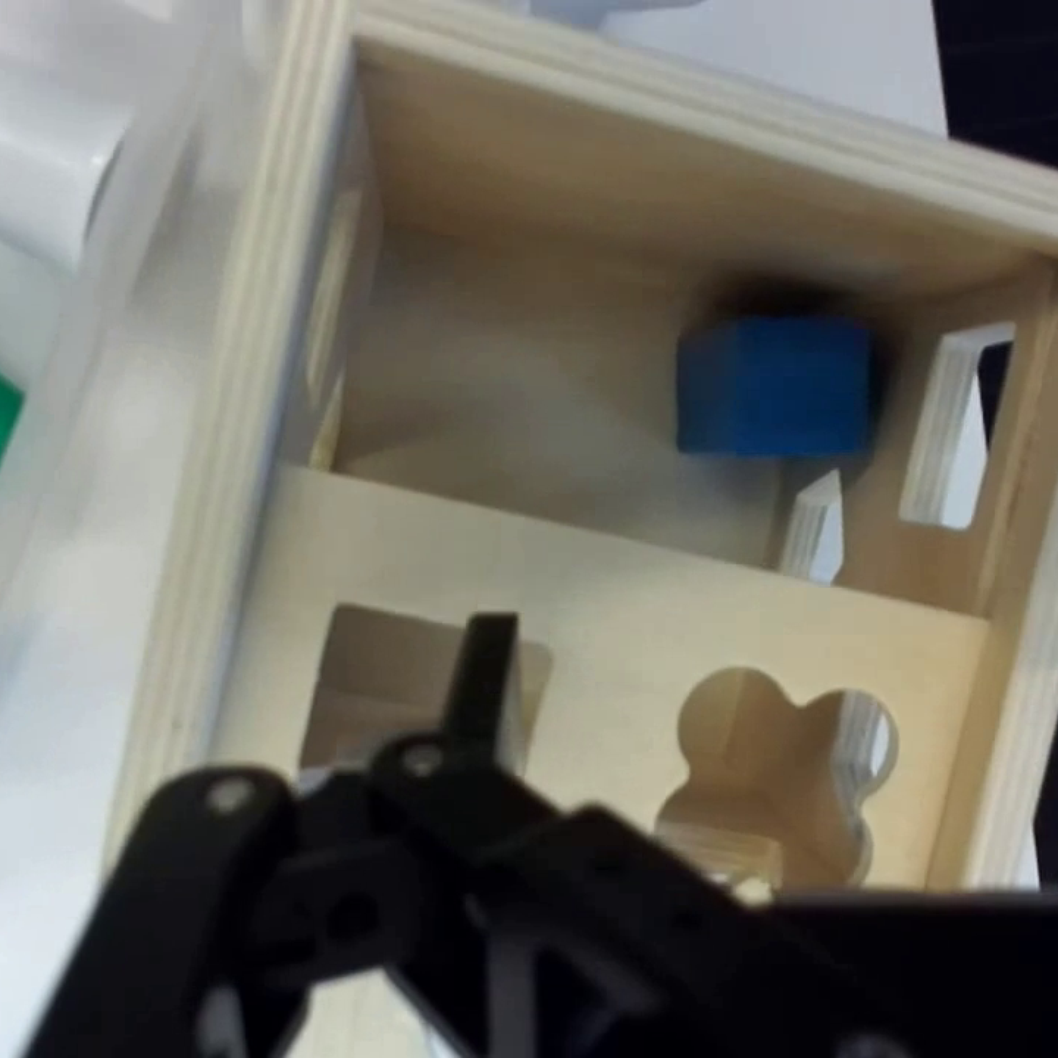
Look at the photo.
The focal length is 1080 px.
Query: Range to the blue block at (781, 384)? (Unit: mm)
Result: 242 mm
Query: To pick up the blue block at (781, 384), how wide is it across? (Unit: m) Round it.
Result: 0.03 m
